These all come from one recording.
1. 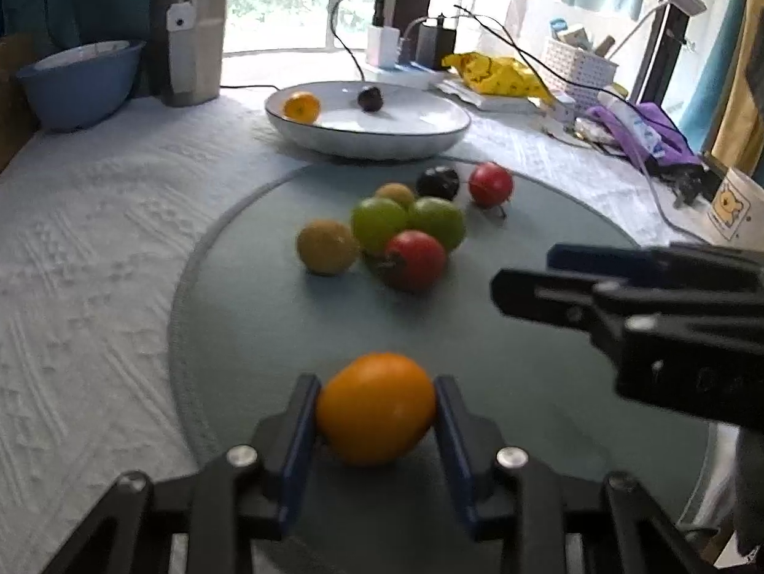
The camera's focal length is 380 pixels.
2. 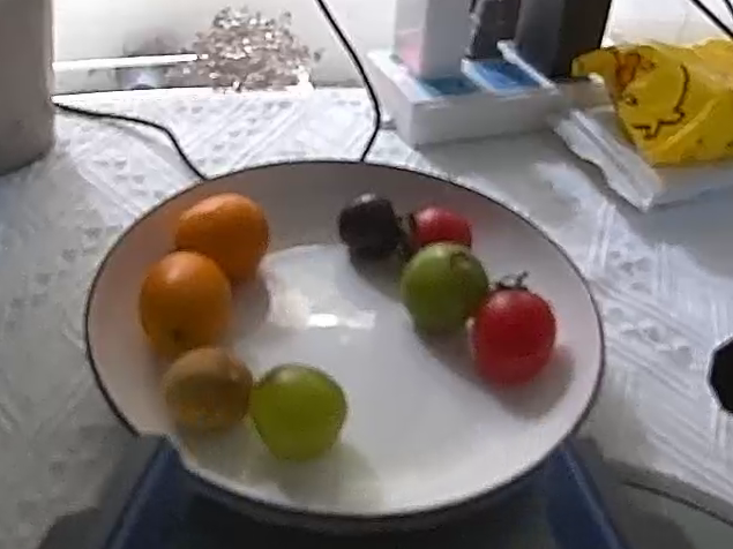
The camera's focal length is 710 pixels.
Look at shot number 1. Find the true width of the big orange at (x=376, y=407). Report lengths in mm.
36
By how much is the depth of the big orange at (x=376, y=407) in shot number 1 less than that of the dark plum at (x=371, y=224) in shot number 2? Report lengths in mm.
184
